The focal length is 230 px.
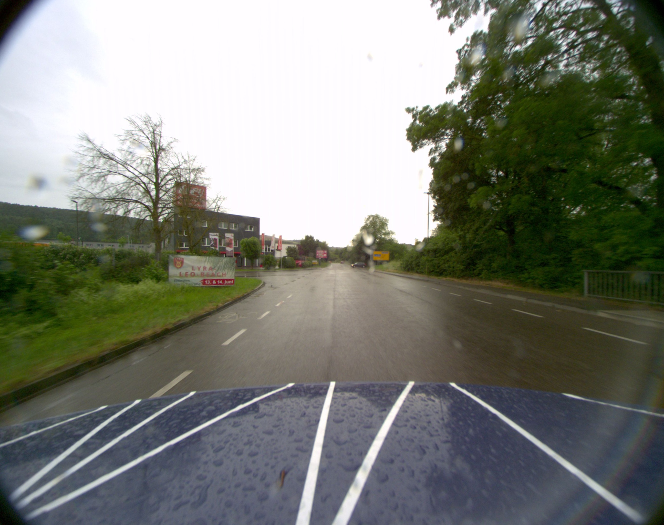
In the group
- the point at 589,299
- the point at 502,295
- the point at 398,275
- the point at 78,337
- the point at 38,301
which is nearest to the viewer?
the point at 78,337

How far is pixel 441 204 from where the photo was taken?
17.3 meters

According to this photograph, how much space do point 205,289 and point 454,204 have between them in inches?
629

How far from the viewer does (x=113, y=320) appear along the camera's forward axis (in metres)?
6.66

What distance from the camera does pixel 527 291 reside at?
11251 millimetres

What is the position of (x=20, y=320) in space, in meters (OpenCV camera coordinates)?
(-8.10, 1.44, 6.04)

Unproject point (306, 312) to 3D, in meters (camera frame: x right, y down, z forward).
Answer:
(-0.90, 1.58, 7.81)

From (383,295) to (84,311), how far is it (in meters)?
10.7

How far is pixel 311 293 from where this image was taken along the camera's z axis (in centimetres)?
1260

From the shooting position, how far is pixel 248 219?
56.0 meters

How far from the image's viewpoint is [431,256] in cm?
2253

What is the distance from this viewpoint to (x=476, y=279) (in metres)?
16.0

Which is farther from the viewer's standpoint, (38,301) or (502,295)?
(502,295)

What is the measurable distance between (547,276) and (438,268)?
994 cm

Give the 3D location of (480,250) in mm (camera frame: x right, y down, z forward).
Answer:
(11358, -1121, 17958)

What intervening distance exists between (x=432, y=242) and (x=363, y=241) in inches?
1904

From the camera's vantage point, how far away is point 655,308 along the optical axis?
6.25 metres

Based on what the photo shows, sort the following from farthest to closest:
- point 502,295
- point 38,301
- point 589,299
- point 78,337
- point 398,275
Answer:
point 398,275 → point 502,295 → point 589,299 → point 38,301 → point 78,337

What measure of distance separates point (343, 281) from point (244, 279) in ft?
30.9

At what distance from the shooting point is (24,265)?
5916mm

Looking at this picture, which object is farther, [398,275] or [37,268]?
[398,275]

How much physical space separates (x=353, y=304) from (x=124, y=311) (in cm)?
762

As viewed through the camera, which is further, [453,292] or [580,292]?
[453,292]
